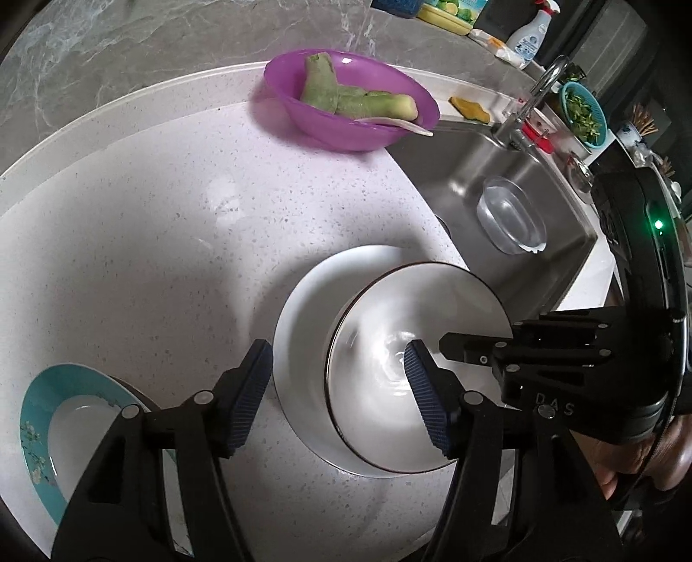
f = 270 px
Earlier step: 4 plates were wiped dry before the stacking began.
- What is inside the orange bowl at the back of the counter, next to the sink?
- The bowl there is purple, not orange, and it holds a thick green vegetable and what looks like a pale utensil handle.
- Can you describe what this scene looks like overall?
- This is a kitchen counter with a speckled white top, seen past black gripper fingers. White dishes are stacked in the middle, a teal-rimmed dish is at the lower left, and a purple bowl holding a green vegetable is at the back. To the right are a metal sink with a faucet and part of another black gripper device.
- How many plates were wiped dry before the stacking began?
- 4 plates were wiped dry before the stacking began.
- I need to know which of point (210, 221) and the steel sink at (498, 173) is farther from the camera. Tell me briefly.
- The steel sink at (498, 173) is the farther one.
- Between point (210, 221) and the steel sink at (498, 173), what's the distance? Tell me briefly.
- About 30 inches.
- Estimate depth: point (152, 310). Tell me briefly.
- Around 7 inches.
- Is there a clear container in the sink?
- Yes, a clear container is sitting in the sink.
